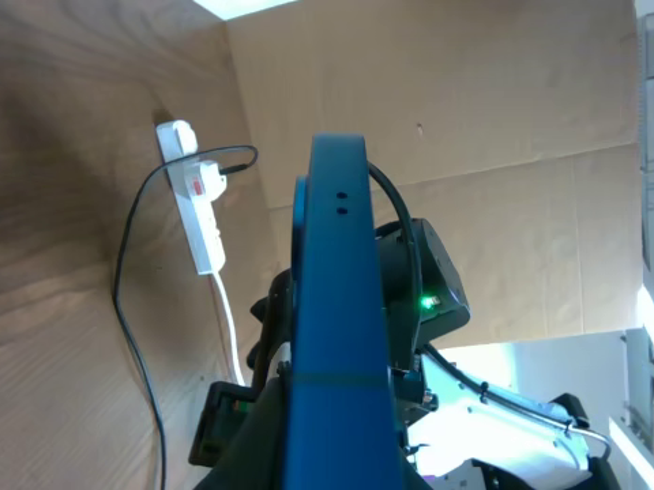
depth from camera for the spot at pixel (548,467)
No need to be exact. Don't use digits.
Thirty-six centimetres.
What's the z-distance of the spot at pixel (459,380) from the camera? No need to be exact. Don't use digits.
Thirty-five centimetres.
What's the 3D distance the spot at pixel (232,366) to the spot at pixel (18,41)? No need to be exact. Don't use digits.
Forty-nine centimetres.
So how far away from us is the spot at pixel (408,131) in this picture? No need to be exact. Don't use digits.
Ninety-two centimetres.
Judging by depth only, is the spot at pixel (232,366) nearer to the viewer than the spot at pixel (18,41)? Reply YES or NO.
NO.
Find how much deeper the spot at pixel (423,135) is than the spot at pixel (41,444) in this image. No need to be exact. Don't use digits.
Sixty-one centimetres.
